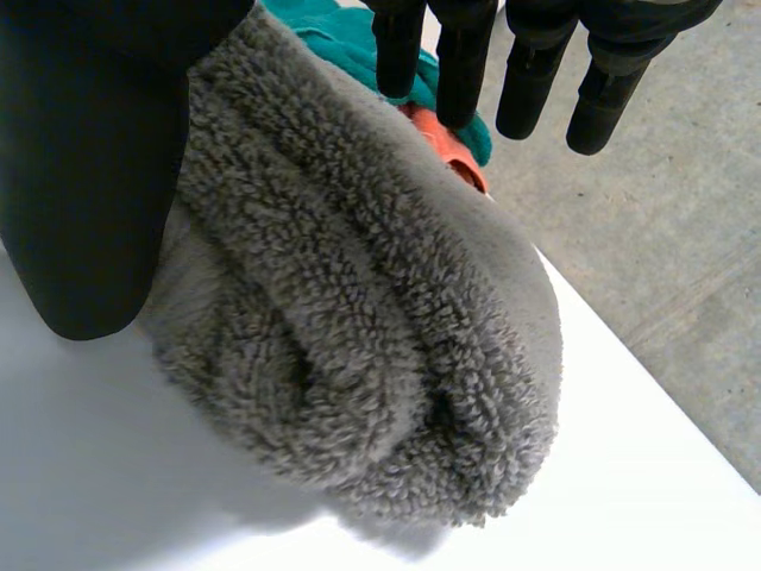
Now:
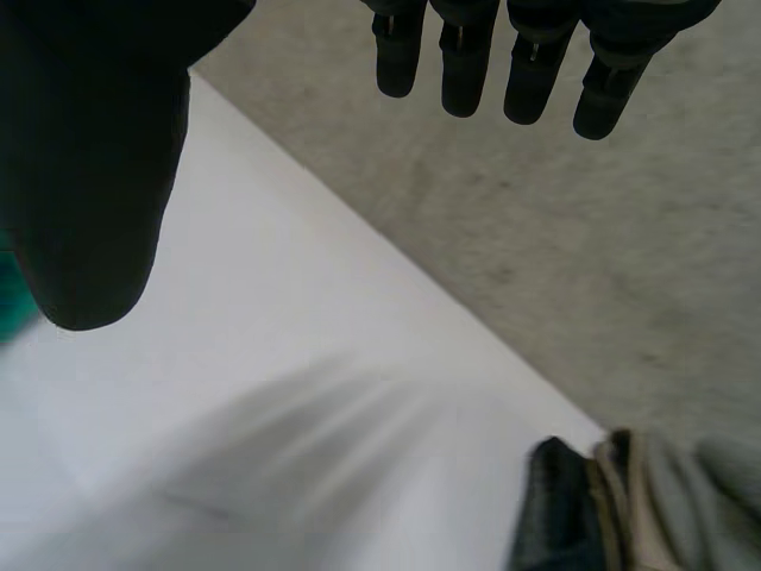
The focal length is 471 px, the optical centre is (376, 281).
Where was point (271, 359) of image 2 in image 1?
out of view
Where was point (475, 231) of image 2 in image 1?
out of view
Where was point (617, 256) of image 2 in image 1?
out of view
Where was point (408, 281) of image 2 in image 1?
[696, 439]
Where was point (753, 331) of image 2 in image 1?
out of view
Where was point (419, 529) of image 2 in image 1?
out of view
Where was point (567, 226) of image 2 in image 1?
out of view
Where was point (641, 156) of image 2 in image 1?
out of view
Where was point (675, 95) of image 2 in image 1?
out of view
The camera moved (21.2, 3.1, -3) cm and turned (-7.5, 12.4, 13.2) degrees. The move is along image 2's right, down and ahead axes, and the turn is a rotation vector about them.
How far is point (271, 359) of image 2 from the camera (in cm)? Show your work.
Same point in image 1: out of view, so can't triangulate
Depth ≈ 31.2 cm
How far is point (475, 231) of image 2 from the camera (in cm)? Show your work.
Same point in image 1: out of view, so can't triangulate
Depth ≈ 65.0 cm
